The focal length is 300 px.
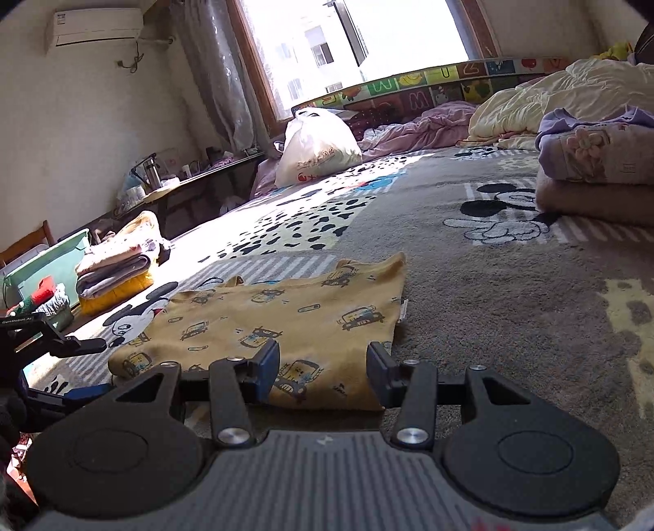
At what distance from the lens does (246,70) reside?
174.7 cm

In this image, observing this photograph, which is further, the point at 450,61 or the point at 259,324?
the point at 450,61

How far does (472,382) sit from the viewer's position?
75mm

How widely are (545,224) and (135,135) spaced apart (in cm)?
238.0

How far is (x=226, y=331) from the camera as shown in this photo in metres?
0.272

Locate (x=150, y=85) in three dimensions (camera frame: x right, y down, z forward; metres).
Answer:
(-1.383, -1.529, 1.788)

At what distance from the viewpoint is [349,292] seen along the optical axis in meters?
0.268

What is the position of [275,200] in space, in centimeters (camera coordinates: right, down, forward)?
(-16.5, -26.2, 102.7)

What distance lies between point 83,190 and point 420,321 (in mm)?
2067

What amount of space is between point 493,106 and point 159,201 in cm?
156.2

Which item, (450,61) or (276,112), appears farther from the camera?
(276,112)

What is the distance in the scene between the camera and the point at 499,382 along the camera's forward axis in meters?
0.072

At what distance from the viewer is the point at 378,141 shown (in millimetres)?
1262

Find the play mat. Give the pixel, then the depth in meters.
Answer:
(441, 88), 1.340 meters

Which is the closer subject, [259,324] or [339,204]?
[259,324]

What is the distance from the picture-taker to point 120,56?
4.865ft

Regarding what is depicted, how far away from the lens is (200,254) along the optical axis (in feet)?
2.038

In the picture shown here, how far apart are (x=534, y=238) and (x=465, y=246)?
8.0cm
